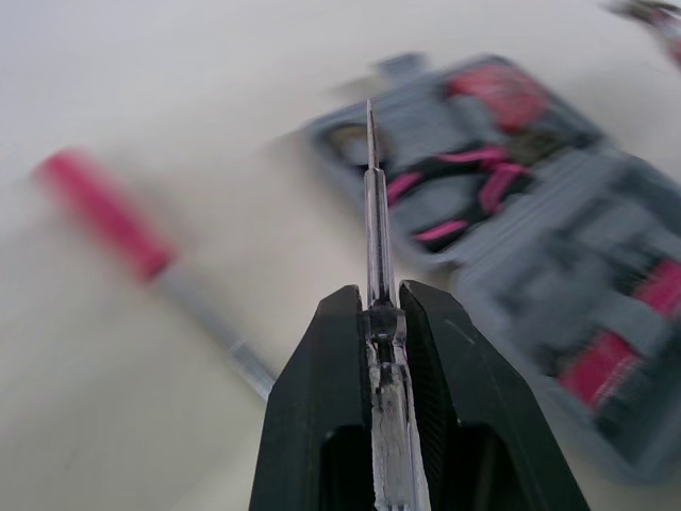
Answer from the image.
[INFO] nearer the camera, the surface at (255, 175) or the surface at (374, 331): The surface at (374, 331)
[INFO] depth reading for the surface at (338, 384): 6 cm
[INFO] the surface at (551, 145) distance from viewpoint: 27 cm
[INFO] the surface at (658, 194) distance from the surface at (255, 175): 26 cm
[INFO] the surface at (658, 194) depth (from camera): 27 cm
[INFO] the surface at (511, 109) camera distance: 28 cm
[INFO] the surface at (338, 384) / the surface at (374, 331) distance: 3 cm
